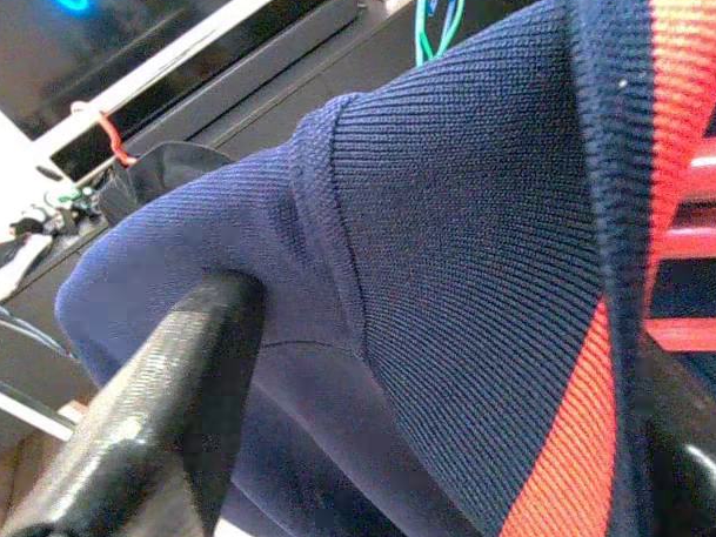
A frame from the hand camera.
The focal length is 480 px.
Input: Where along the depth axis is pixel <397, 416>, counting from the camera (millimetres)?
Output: 85 millimeters
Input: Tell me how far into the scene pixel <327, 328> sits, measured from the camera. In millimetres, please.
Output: 100 millimeters
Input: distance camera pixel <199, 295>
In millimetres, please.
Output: 85 millimeters
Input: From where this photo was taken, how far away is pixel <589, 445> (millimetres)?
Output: 61 millimeters
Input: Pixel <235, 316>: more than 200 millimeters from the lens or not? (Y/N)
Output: N
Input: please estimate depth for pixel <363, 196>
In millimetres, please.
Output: 75 millimeters
